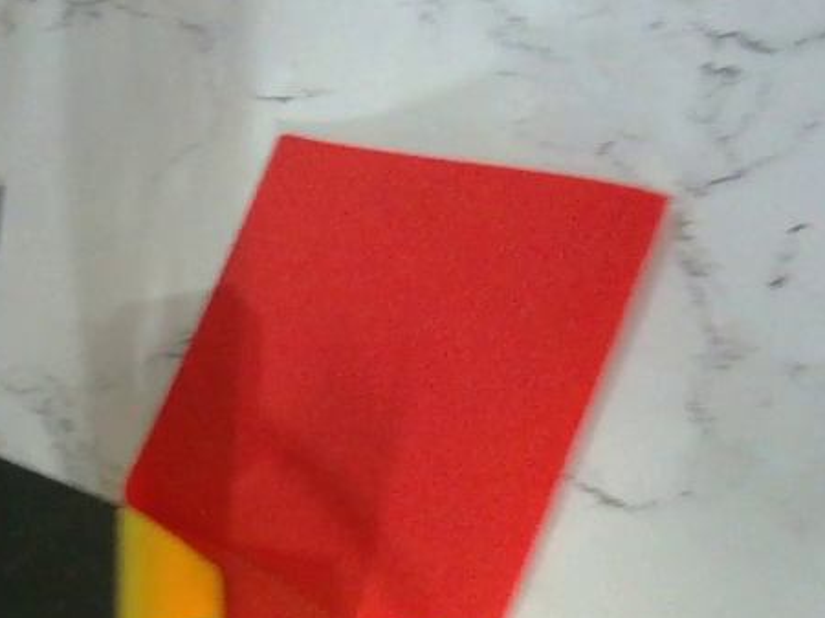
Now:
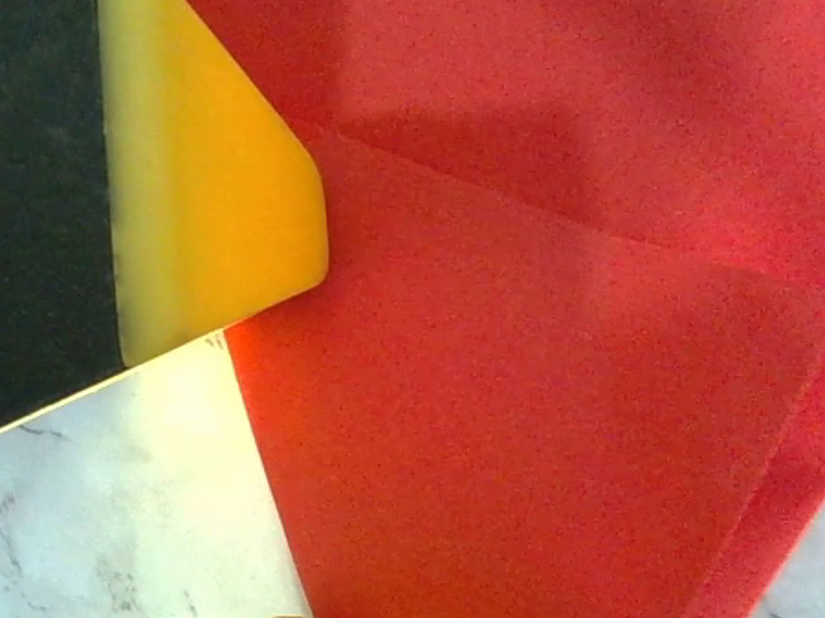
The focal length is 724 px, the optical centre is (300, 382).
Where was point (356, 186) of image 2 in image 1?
[243, 582]
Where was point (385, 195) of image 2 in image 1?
[258, 590]
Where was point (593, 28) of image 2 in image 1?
[352, 523]
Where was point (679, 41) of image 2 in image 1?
[387, 537]
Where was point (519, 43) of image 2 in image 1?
[321, 523]
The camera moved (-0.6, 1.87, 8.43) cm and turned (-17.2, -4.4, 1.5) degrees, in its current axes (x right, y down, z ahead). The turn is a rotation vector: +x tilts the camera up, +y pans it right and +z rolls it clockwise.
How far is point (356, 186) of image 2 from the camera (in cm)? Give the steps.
Same point in image 1: (243, 582)
Lens distortion: small
Corrected for the turn = (243, 582) rotated by (17.2, 4.4, -1.5) degrees = (302, 360)
Parallax in y = 360 - 186 = 174 px
Pixels from centre = 360 - 382 = -22 px
Depth = (focal length × move down - pixels from centre × move ahead) / parallax = (724 × 1.87 - (-22) × 8.43) / 174 = (1353.88 - (-185.46)) / 174 = 1539.34 / 174 = 8.8 cm
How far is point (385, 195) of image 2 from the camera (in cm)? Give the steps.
Same point in image 1: (258, 590)
Lens distortion: small
Corrected for the turn = (258, 590) rotated by (17.2, 4.4, -1.5) degrees = (317, 367)
Parallax in y = 367 - 195 = 172 px
Pixels from centre = 367 - 382 = -15 px
Depth = (focal length × move down - pixels from centre × move ahead) / parallax = (724 × 1.87 - (-15) × 8.43) / 172 = (1353.88 - (-126.45)) / 172 = 1480.33 / 172 = 8.6 cm
